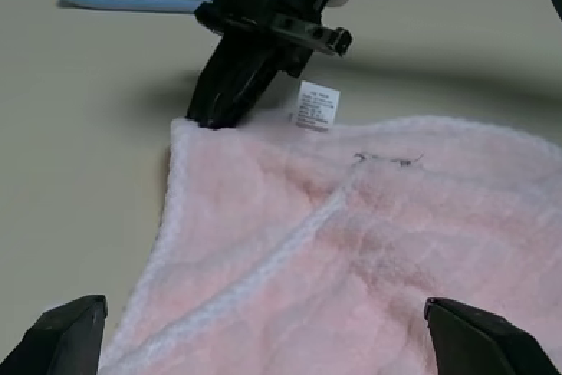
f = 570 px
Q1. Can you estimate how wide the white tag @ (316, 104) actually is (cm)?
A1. ~2.6cm.

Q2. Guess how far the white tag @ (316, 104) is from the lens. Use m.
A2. ~0.358m.

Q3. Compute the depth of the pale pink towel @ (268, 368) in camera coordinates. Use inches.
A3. ~8.9in.

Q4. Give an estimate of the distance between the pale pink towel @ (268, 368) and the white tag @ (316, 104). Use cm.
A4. ~20.0cm.

